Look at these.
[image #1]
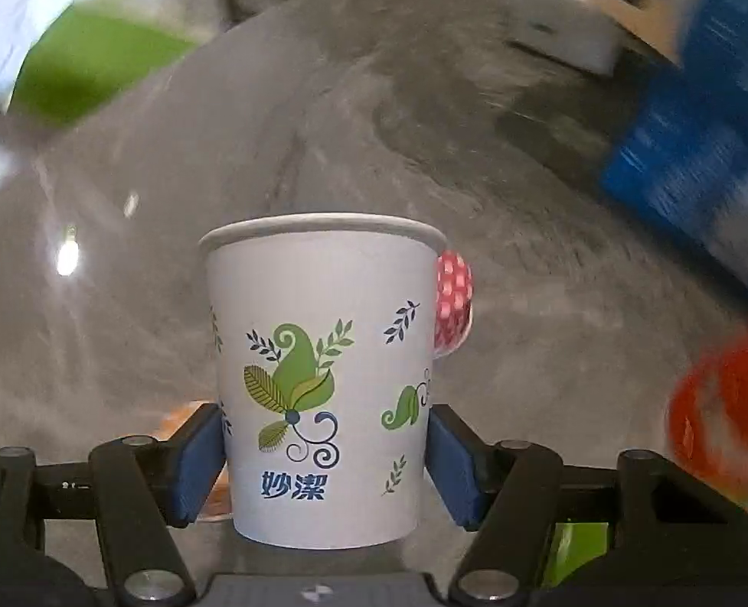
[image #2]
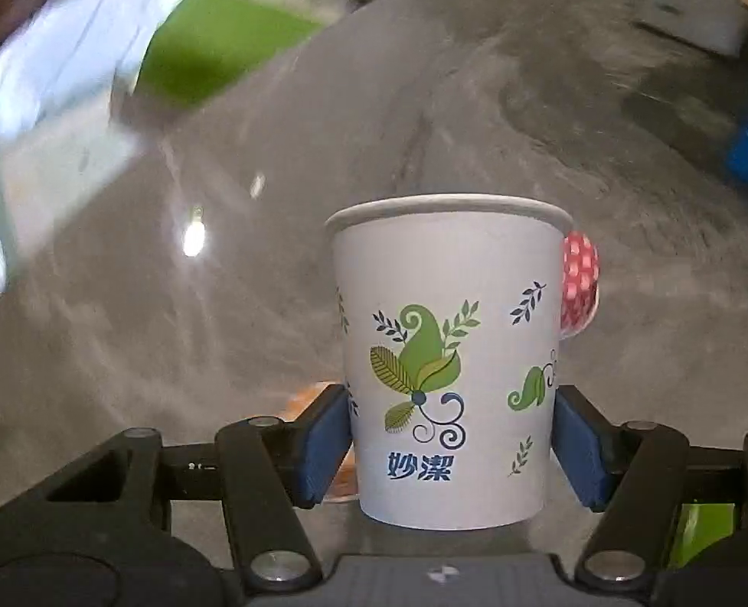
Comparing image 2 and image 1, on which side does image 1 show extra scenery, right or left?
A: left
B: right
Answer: B
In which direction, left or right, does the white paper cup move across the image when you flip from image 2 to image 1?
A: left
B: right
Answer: A
